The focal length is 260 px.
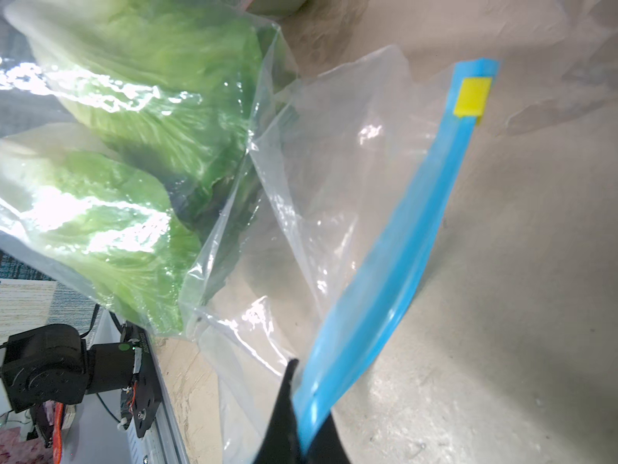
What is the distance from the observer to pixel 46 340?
13.01 inches

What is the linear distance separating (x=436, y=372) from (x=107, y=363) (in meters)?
0.443

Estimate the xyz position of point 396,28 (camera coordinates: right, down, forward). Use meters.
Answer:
(0.064, -0.141, 0.194)

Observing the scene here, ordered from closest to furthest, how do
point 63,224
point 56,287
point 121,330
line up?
point 63,224, point 121,330, point 56,287

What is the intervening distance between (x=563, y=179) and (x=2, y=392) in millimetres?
524

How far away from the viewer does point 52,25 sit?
0.373 feet

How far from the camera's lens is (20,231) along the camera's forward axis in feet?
0.413

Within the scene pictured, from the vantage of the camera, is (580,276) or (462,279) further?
(462,279)

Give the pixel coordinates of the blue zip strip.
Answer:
(396,248)

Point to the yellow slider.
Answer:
[472, 96]

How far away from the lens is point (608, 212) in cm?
11.0

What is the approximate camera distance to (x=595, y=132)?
0.381 ft

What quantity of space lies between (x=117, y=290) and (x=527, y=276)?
0.208 m

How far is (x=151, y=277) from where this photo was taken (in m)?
0.138

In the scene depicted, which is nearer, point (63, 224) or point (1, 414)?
point (63, 224)

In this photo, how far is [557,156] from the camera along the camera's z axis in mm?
123

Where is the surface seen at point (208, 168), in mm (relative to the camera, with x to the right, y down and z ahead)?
(-52, -31, 134)

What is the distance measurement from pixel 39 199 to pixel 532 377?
0.788 ft

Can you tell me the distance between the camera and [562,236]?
0.385 ft
